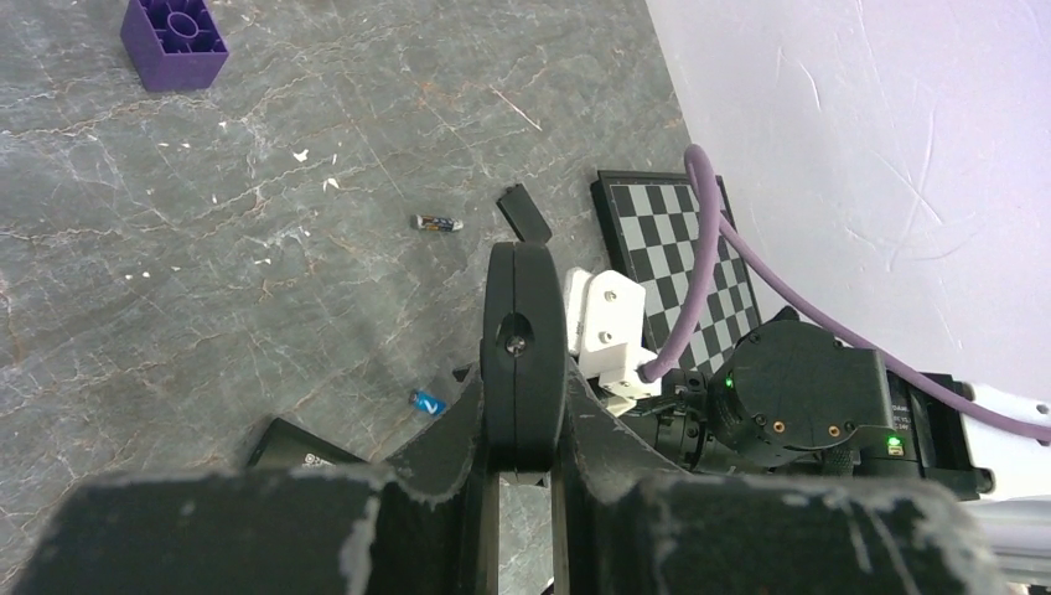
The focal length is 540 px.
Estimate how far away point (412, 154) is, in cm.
40.6
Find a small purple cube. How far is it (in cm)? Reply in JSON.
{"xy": [169, 34], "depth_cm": 26.3}
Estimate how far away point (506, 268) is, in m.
0.092
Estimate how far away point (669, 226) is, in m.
0.630
